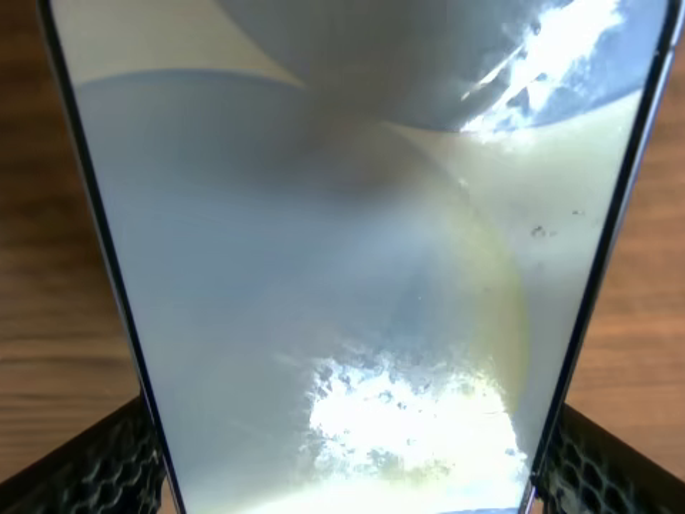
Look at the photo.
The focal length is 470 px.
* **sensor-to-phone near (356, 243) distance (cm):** 6
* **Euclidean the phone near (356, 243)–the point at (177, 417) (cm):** 5
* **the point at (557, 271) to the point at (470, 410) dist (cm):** 3
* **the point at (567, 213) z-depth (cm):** 6
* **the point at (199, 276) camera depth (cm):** 7
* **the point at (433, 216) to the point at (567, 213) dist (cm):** 2
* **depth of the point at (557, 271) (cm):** 7
